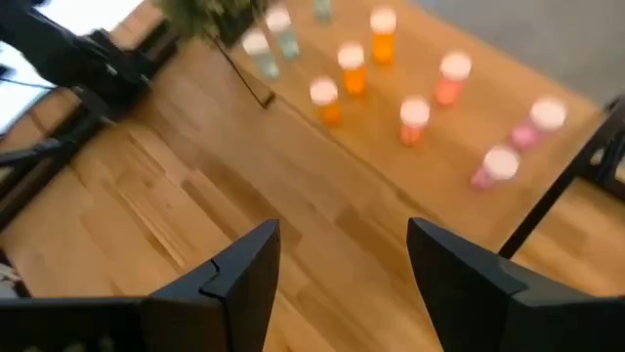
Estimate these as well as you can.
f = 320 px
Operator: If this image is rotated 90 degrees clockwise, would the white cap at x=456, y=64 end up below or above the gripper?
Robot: below
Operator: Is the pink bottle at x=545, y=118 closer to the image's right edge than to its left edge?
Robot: yes
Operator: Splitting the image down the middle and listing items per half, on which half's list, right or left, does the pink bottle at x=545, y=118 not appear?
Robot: left
